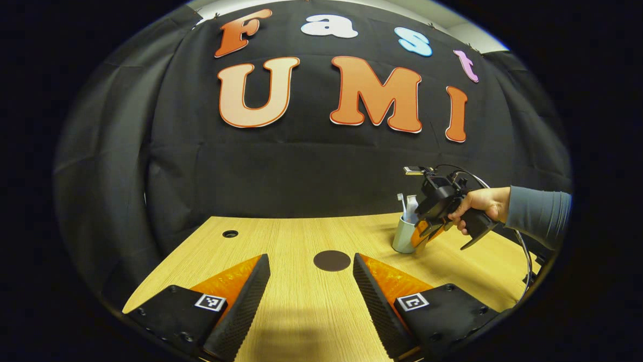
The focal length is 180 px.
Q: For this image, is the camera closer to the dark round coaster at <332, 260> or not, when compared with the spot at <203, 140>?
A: yes
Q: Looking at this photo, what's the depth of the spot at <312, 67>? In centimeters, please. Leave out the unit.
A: 48.9
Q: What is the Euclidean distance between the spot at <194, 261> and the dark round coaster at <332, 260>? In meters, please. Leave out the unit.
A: 0.368
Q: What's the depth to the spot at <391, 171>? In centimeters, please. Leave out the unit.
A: 64.7
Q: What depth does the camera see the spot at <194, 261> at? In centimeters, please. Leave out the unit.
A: 31.7
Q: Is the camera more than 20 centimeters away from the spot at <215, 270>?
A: yes
